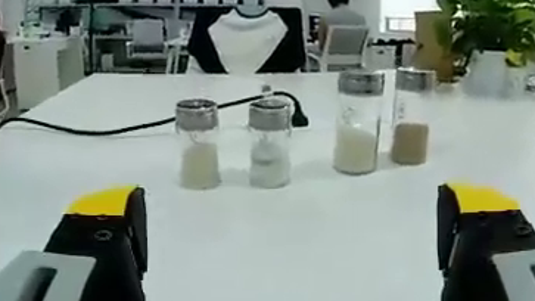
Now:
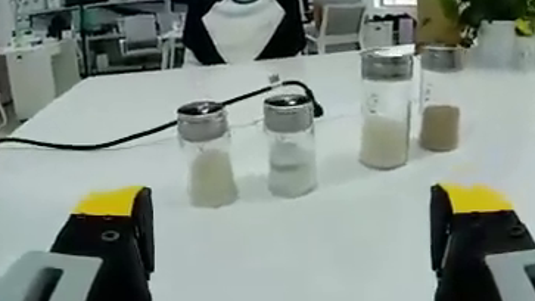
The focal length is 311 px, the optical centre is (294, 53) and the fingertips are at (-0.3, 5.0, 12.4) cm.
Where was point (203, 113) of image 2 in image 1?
[199, 108]
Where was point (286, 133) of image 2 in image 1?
[267, 132]
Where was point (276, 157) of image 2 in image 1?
[256, 152]
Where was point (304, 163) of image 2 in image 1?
[279, 158]
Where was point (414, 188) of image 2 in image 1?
[379, 192]
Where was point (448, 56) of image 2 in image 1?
[421, 78]
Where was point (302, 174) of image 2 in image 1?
[277, 169]
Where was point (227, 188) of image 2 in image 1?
[213, 175]
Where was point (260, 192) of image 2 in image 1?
[241, 182]
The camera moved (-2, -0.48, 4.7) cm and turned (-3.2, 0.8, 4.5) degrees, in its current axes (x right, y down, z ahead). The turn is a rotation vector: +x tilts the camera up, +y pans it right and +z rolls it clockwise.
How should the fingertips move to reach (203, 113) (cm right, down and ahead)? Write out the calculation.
Match in image 1: (199, 108)
Lens distortion: small
With the camera's turn undone = (199, 108) rotated by (3.2, -0.8, -4.5) degrees = (199, 98)
Shift in y = 98 − 113 = -15 px
Pixels from centre = 98 − 53 = 45 px
Depth = (focal length × move down − pixels from centre × move ahead) ÷ shift = (311 × (-0.48) − 45 × 4.7) ÷ (-15) = (-149.28 − 211.5) ÷ (-15) = -360.78 ÷ (-15) = 24.1 cm
Right of the camera ≈ -7.4 cm
Down from the camera ≈ 4.8 cm
From the fingertips = (right, down, depth) − fingertips = (-7.4, 4.8, 24.1) − (-0.3, 5.0, 12.4) = (-7.1, -0.2, 11.7) cm
Would closing now pinch that exact spot? no
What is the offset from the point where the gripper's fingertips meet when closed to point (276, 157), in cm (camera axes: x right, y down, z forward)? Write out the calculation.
Match in image 1: (256, 152)
Lens distortion: small
With the camera's turn undone = (256, 152) rotated by (3.2, -0.8, -4.5) degrees = (259, 136)
Shift in y = 136 − 157 = -21 px
Pixels from centre = 136 − 53 = 83 px
Depth = (focal length × move down − pixels from centre × move ahead) ÷ shift = (311 × (-0.48) − 83 × 4.7) ÷ (-21) = (-149.28 − 390.1) ÷ (-21) = -539.38 ÷ (-21) = 25.7 cm
Right of the camera ≈ -1.6 cm
Down from the camera ≈ 8.9 cm
From the fingertips = (right, down, depth) − fingertips = (-1.6, 8.9, 25.7) − (-0.3, 5.0, 12.4) = (-1.3, 3.9, 13.3) cm
Would closing now pinch that exact spot? no
